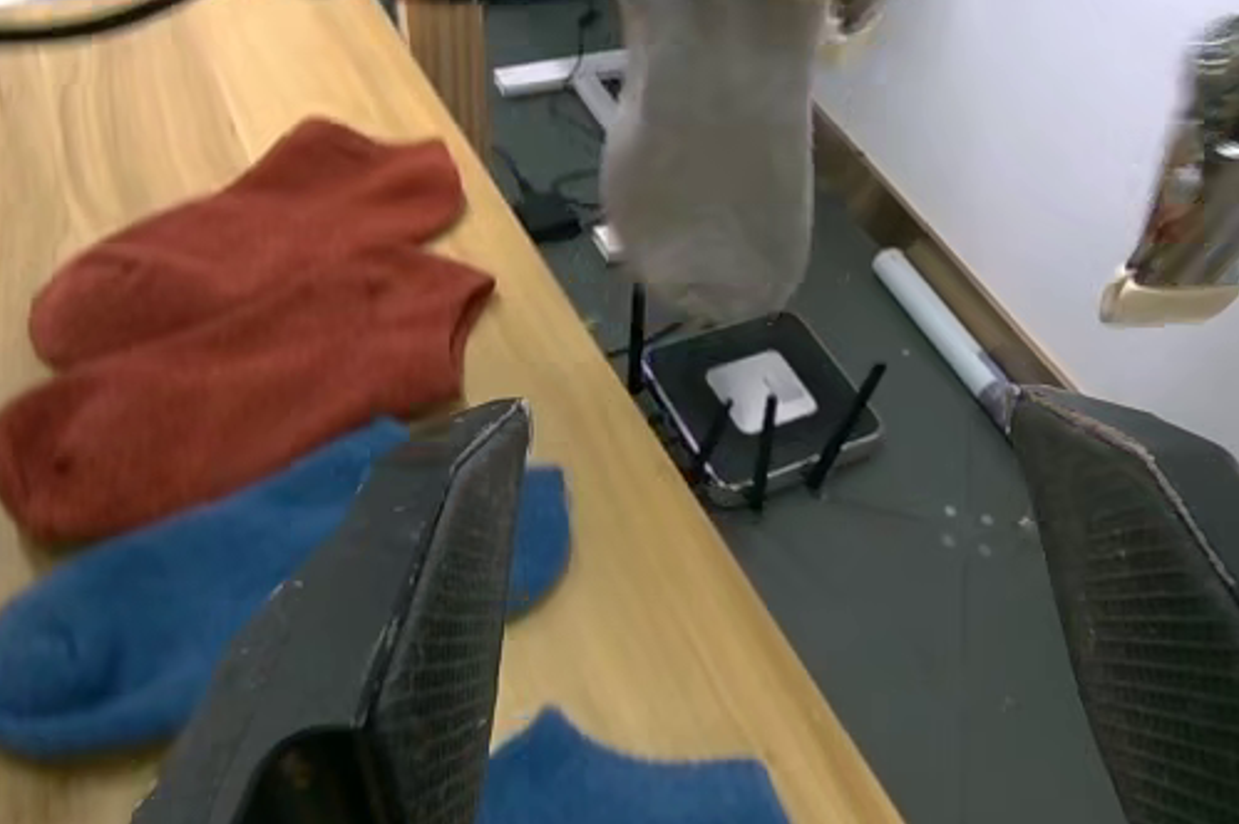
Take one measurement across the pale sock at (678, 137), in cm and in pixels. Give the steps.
Actual span ≈ 6.7 cm
Opposite edges: (608, 134), (809, 144)
Span in the image = √((809 - 608)² + (144 - 134)²) = 201 px
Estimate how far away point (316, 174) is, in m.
0.46
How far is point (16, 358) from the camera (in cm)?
37.0
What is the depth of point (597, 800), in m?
0.28
